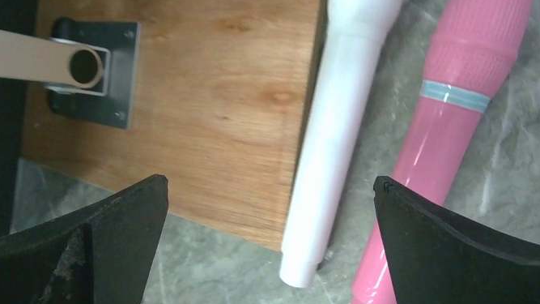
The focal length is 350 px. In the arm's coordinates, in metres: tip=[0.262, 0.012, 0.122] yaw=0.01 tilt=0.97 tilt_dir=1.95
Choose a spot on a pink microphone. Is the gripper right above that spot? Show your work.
Pink microphone: at (477, 36)
Spot straight below the gripper: (336, 167)
Gap right in the picture ≈ 0.080 m
Gap up in the picture ≈ 0.070 m
Picture right, in the arm's axes = (cos(yaw), sin(yaw)) = (cos(0.01), sin(0.01)) = (1.000, 0.010)
Picture up, in the arm's axes = (-sin(yaw), cos(yaw)) = (-0.010, 1.000)
Move = gap right · picture right + gap up · picture up = 0.080 · (1.000, 0.010) + 0.070 · (-0.010, 1.000) = (0.079, 0.071) m
Goal = tip + move = (0.262, 0.012) + (0.079, 0.071) = (0.341, 0.083) m
Length of the move = √(0.079² + 0.071²) = 0.106 m
Lined up (within 0.02 m)? 0.106 ≥ 0.02, so no
